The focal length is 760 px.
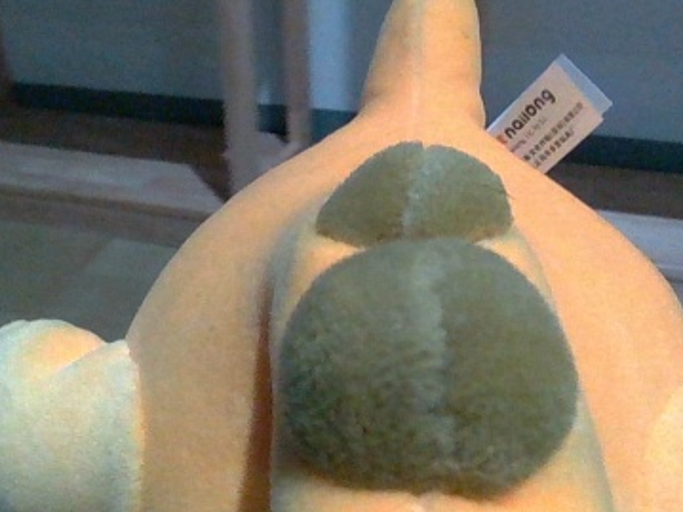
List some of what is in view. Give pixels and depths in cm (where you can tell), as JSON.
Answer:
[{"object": "plush toy", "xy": [423, 358], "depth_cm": 6.4}, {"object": "white label", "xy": [550, 115]}]

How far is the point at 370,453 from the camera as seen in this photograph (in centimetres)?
6.5

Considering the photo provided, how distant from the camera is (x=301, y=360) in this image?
6.7 centimetres

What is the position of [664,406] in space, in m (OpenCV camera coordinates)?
(0.055, 0.026, 0.130)

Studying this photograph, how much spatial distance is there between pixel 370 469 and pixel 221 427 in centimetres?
6.0

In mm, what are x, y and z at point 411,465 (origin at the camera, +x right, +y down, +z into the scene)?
(6, 17, 63)

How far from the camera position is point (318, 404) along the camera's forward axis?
0.066 meters

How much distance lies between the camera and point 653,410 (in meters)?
0.129

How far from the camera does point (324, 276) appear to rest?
0.235ft

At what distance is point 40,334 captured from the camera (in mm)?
153

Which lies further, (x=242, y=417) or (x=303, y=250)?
(x=242, y=417)

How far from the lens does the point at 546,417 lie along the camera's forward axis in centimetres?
6.6

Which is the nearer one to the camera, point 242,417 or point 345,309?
point 345,309

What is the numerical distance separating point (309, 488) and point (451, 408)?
0.049ft

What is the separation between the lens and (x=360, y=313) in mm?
66

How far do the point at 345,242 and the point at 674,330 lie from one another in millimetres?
90
